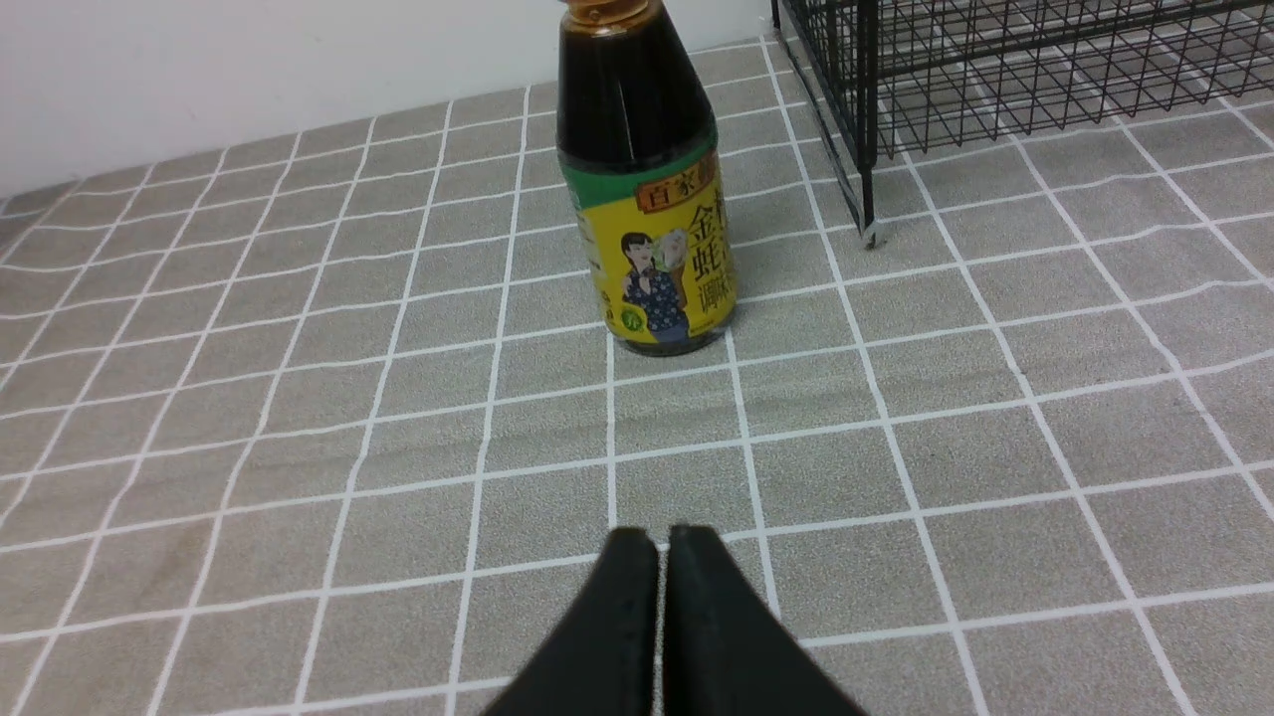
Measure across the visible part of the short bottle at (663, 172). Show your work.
Actual size ≈ 5.3 cm
Edges: (567, 184), (720, 165)
Size in pixels = sqrt((720 - 567)^2 + (184 - 165)^2) = 154 px
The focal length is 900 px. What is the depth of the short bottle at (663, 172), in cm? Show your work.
Distance = focal length * actual size / size in pixels = 900 * 5.3 / 154 = 31.0 cm
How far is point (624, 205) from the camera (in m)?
0.303
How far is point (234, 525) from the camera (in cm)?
32.2
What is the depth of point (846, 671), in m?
0.244
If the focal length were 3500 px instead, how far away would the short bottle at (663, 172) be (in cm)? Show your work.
Distance = focal length * actual size / size in pixels = 3500 * 5.3 / 154 = 120.5 cm
